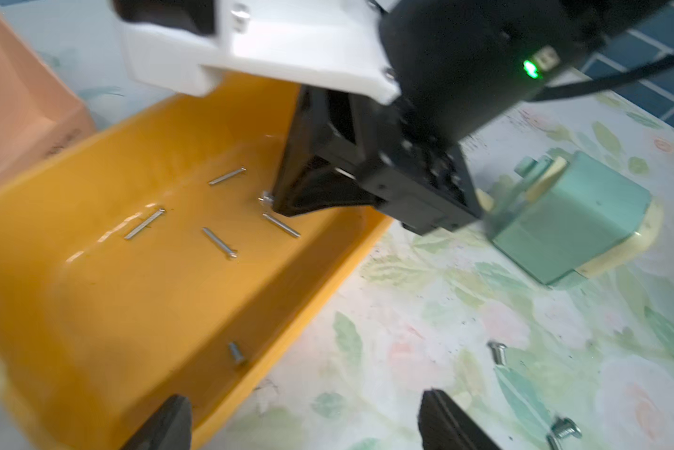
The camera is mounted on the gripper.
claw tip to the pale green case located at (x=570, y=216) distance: 22 centimetres
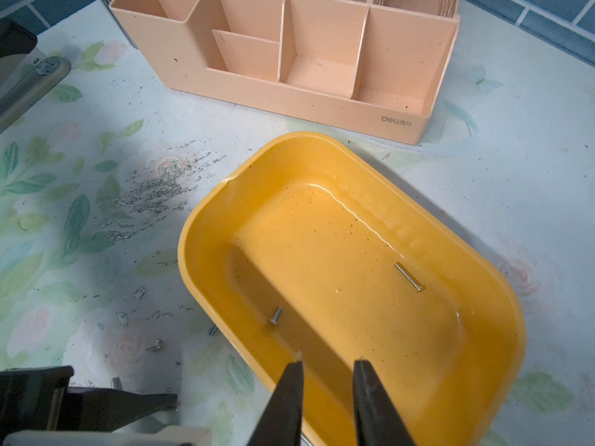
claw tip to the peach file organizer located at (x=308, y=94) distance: 26 centimetres
